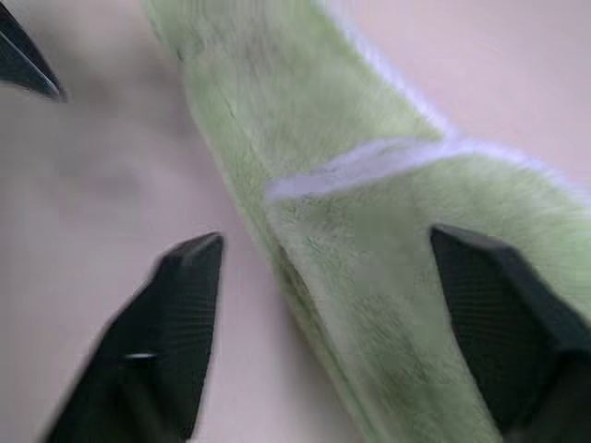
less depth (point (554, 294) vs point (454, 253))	Point (554, 294)
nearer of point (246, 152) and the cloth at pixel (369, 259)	The cloth at pixel (369, 259)
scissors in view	False
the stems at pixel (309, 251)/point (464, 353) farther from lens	No stems in view
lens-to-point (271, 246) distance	15.8 cm
